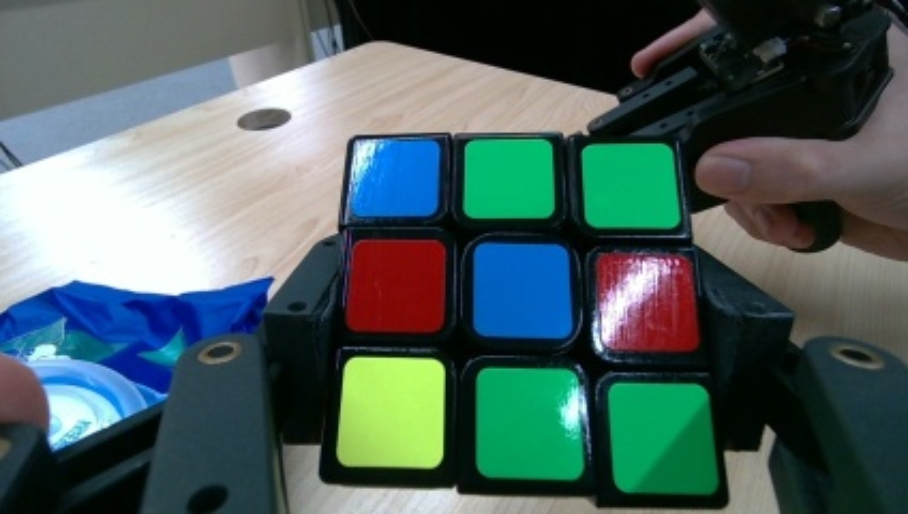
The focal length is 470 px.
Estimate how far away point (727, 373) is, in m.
0.07
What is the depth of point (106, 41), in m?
1.28
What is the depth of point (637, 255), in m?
0.08
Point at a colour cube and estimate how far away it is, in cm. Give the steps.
Location: (521, 378)
Edge pixels: (340, 308), (701, 325)
Size in the image = √((701 - 340)² + (325 - 308)²) = 361 px
Physical size ≈ 6.0 cm
Distance = focal length × physical size / size in the image = 470 × 6.0 / 361 = 7.8 cm
